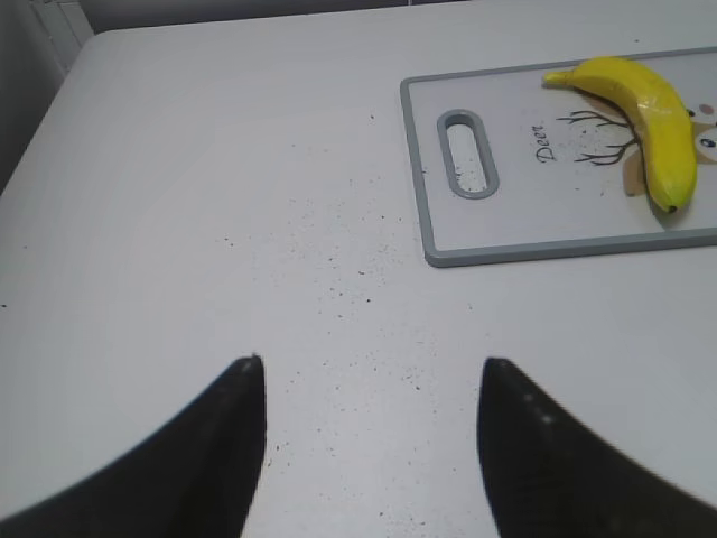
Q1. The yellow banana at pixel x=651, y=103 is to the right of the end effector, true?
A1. yes

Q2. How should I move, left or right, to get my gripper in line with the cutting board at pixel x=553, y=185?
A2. right

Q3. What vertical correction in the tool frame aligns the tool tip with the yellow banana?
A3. up 2.8cm

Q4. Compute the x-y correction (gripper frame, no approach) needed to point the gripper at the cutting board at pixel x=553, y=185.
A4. right 14.9cm and down 3.2cm

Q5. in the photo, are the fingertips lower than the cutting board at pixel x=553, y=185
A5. yes

